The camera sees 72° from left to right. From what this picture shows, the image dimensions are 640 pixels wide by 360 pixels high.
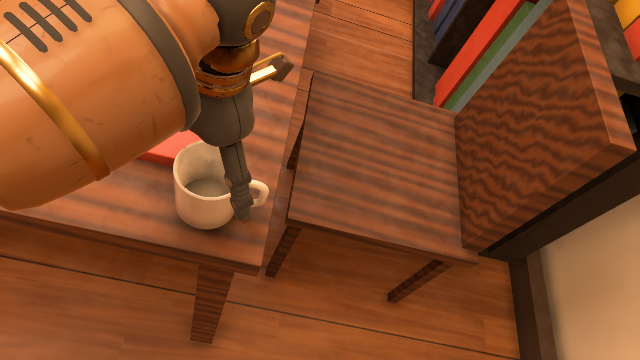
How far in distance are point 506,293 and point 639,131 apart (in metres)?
0.745

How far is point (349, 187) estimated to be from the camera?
3.521 feet

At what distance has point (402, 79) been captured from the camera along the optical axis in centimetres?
201.2

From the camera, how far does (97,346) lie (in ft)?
3.778

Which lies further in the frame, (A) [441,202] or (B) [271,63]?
(A) [441,202]

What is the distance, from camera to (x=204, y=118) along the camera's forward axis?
1.318ft

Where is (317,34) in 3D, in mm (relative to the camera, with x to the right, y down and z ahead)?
(-11, -667, 2011)

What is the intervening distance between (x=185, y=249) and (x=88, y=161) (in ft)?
1.185

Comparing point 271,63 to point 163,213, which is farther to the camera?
point 163,213

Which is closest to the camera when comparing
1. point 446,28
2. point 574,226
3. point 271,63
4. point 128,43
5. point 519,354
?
point 128,43

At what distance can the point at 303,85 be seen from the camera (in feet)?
5.990

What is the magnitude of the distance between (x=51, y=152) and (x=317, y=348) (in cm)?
119.4

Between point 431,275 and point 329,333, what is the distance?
1.202ft

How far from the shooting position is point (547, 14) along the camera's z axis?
96.3 centimetres

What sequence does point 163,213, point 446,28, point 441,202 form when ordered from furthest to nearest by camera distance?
point 446,28
point 441,202
point 163,213

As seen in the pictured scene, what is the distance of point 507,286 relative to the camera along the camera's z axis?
1.593 meters

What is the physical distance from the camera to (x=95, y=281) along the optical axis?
1.230 meters

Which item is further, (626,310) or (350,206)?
(626,310)

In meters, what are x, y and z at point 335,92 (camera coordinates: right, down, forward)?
(0.043, -0.244, 1.224)

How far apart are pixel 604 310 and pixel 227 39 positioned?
4.620 feet

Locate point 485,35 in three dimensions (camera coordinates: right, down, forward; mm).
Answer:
(583, -509, 1546)

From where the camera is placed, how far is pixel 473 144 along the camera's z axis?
1.143 meters

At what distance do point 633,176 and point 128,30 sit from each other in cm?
123.5
